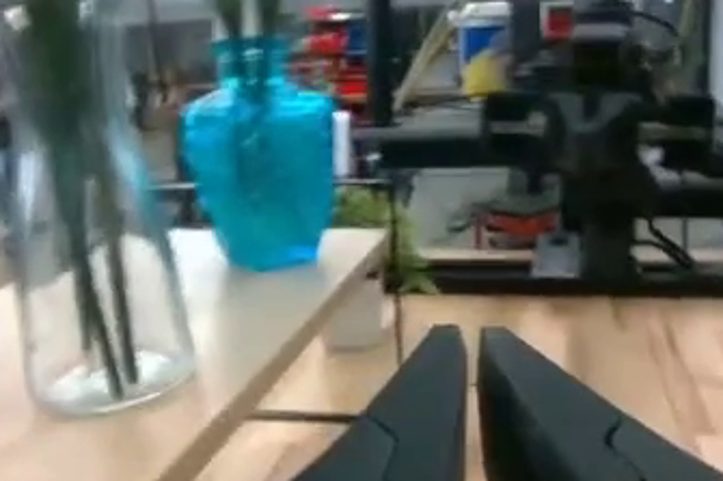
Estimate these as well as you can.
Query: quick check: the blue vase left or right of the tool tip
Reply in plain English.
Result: Should be left.
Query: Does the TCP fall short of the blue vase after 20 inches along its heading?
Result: No.
